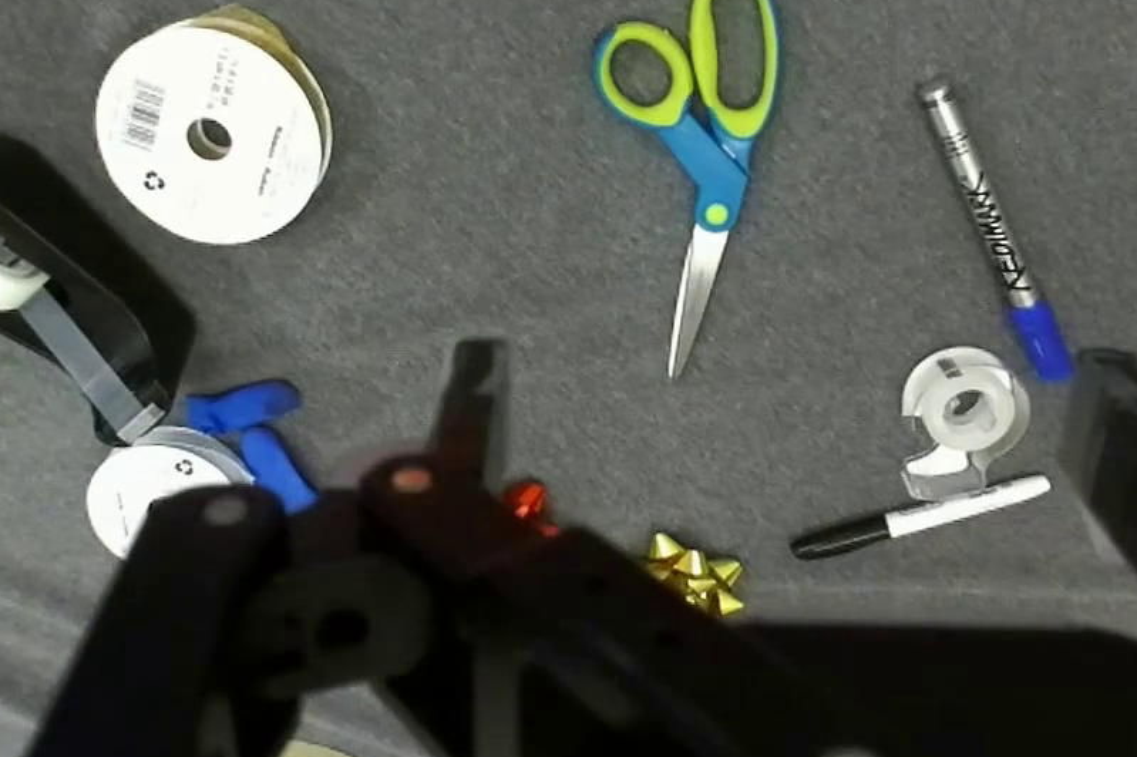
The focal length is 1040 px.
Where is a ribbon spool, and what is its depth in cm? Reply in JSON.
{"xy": [214, 114], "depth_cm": 46.4}
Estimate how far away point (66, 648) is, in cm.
60.7
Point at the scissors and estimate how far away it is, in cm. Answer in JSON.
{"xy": [713, 150], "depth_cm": 47.8}
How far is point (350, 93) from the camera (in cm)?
48.0
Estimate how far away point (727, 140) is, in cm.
47.8
